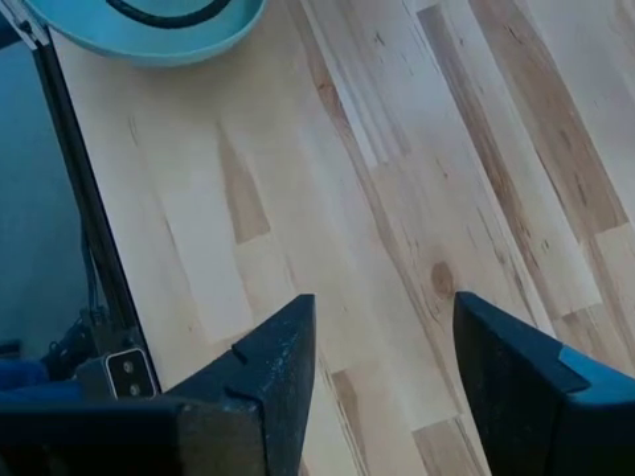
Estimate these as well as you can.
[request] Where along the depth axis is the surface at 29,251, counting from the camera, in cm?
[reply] Roughly 128.5cm.
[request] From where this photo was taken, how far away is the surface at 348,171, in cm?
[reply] Roughly 36.0cm.
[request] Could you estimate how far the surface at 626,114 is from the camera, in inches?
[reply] Roughly 12.9in.
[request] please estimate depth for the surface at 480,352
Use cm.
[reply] Roughly 8.4cm.
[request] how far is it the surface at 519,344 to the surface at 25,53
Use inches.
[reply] Roughly 66.4in.
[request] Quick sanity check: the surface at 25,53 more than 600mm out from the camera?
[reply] Yes.
